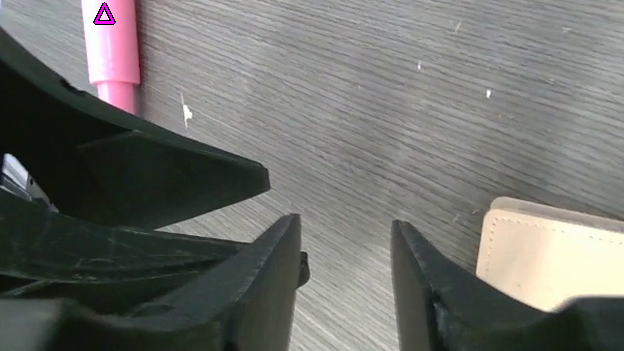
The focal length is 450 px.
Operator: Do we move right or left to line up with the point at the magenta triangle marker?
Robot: left
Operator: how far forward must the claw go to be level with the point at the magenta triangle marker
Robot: 18.9cm
